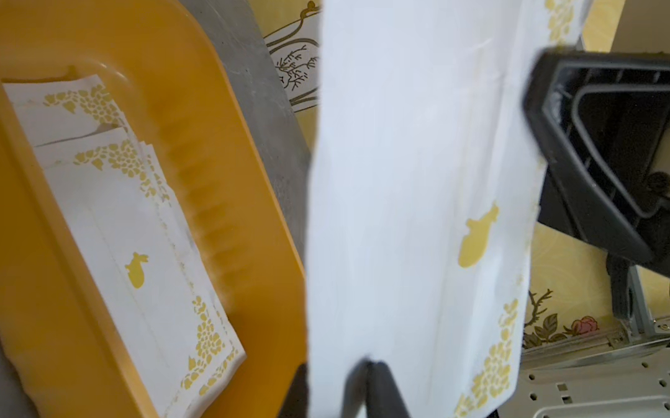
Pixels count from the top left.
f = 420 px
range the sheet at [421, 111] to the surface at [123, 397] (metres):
0.14
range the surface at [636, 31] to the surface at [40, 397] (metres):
0.26
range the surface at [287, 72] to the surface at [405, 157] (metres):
0.60
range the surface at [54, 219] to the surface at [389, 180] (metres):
0.12
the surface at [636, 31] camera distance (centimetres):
14
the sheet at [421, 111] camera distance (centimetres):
8
